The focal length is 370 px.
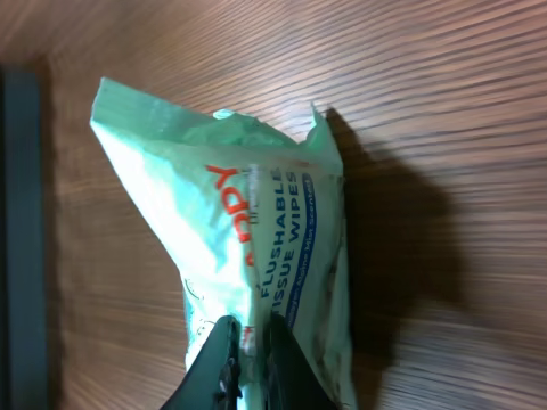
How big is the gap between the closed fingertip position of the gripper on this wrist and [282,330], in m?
0.016

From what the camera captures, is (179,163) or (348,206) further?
(348,206)

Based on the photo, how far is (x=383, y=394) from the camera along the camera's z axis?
0.392ft

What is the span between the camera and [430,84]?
0.370ft

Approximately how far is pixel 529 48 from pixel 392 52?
3.6 centimetres

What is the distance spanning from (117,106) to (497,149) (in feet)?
0.321

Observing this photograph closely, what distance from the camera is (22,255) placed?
10.69 inches

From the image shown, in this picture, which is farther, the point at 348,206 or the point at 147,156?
the point at 348,206

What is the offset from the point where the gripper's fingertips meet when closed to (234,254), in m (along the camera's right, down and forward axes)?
(-0.003, -0.023, -0.016)

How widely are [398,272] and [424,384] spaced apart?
0.034 metres

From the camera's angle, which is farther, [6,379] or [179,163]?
[6,379]

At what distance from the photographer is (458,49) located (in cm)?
10.8

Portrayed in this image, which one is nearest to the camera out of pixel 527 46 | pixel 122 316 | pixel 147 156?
pixel 147 156

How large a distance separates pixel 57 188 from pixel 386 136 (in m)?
0.260

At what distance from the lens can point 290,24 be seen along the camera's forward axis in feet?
0.476

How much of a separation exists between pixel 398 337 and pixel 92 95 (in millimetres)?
238

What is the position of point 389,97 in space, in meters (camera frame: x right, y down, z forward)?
(0.037, -0.035, 0.120)

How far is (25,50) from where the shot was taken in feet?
1.088

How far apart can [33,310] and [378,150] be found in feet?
0.932

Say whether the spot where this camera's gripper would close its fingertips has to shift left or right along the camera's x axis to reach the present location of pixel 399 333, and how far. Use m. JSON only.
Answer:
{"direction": "right", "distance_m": 0.045}

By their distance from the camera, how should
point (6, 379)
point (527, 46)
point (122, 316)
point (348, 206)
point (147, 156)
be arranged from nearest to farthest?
1. point (147, 156)
2. point (527, 46)
3. point (348, 206)
4. point (122, 316)
5. point (6, 379)

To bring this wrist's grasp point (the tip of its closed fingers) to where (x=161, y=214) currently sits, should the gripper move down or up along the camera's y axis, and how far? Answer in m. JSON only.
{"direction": "up", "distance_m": 0.032}

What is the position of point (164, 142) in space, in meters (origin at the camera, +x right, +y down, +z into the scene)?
(-0.025, -0.014, 0.083)

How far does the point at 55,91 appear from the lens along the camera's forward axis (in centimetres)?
28.7

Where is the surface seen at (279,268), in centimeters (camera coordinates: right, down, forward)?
(0.1, 1.5, 8.7)

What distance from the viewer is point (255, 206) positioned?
80 millimetres

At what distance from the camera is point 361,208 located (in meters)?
0.125
